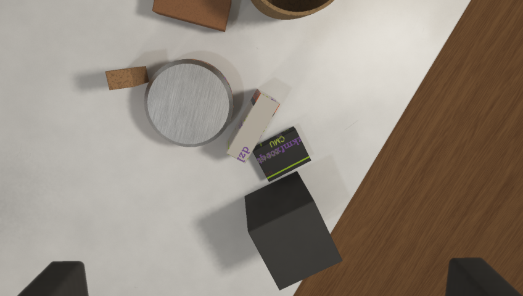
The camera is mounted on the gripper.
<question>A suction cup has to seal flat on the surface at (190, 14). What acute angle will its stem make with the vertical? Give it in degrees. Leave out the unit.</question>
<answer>0</answer>
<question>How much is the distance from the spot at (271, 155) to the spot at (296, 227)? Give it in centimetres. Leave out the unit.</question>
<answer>9.0</answer>
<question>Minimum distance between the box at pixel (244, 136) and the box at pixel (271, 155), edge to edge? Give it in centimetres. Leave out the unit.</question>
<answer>0.5</answer>
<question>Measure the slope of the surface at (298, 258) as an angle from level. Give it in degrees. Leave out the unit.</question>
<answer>0</answer>
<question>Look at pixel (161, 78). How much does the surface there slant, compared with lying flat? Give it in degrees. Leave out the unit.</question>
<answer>0</answer>
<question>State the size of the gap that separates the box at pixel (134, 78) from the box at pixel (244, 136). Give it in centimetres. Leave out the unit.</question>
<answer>9.9</answer>
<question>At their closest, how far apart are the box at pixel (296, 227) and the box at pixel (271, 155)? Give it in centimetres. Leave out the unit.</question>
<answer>0.7</answer>
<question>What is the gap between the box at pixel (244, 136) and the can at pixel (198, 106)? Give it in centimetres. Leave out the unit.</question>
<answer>1.0</answer>
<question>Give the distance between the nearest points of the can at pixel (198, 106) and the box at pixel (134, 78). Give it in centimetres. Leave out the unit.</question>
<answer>0.4</answer>
